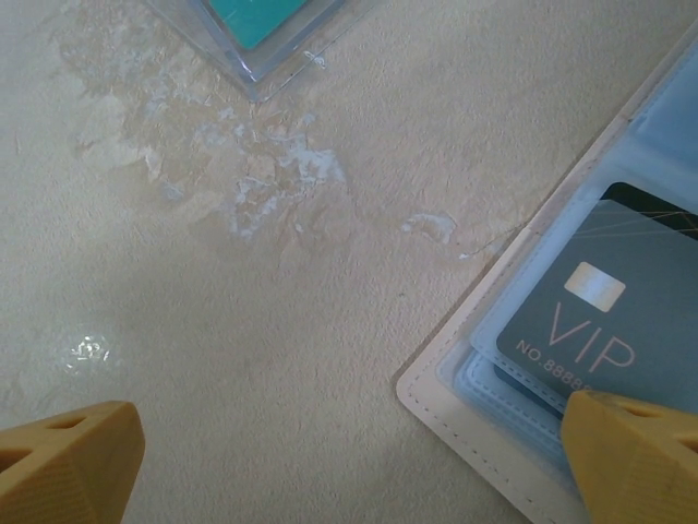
farther-by the spot at (450, 37) vs the open wallet at (430, 391):
0.03 metres.
less depth (the spot at (98, 478) vs the spot at (402, 22)):
The spot at (98, 478).
3D dist the spot at (584, 215) to the open wallet at (430, 391):
0.06 metres.
the spot at (584, 215) z distance from camera:
0.11 metres.
the spot at (466, 273) camera depth:
0.12 metres.
